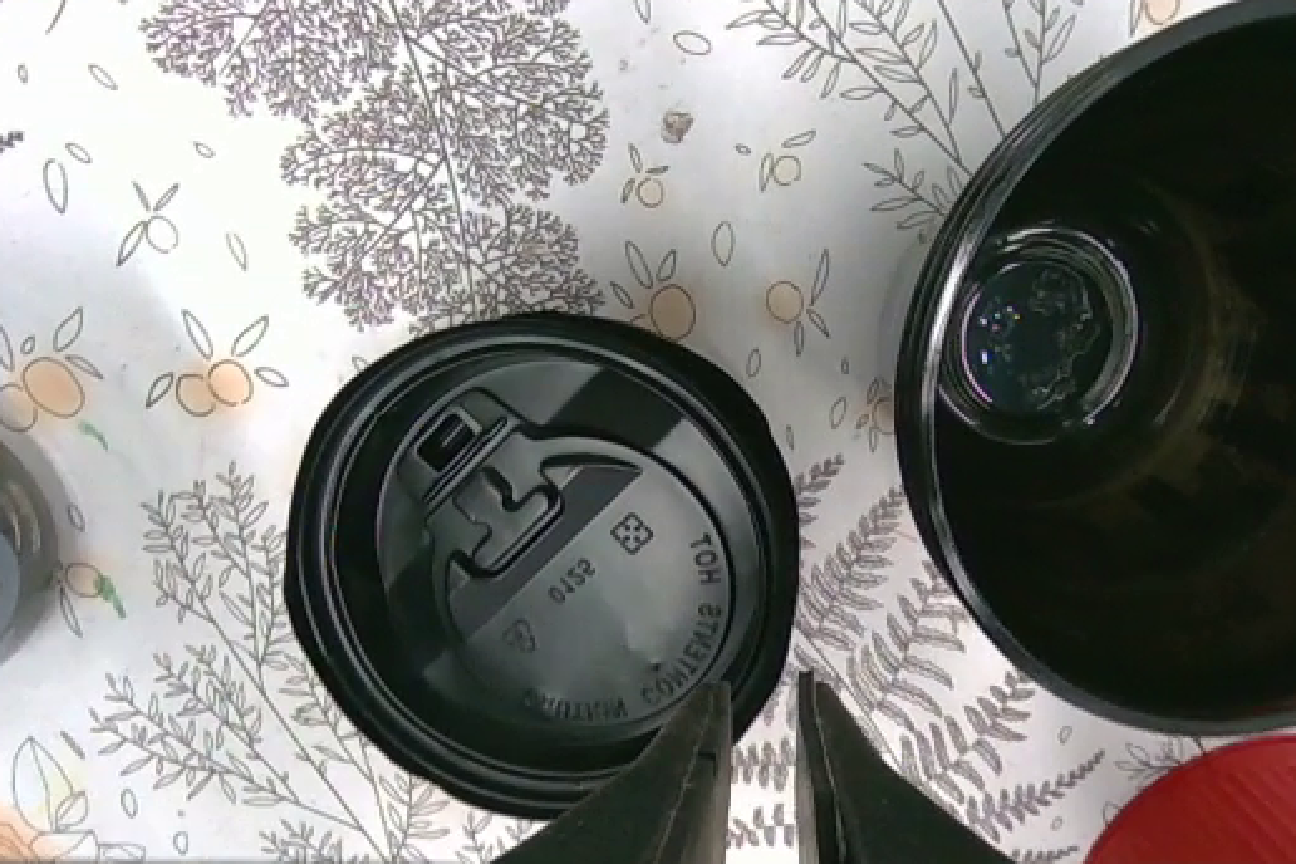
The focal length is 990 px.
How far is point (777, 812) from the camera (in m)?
0.251
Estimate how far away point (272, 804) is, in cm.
24.1
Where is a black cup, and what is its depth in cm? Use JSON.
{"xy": [1236, 395], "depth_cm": 18.7}
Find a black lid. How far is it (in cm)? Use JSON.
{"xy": [546, 521], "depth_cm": 18.1}
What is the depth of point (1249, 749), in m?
0.251
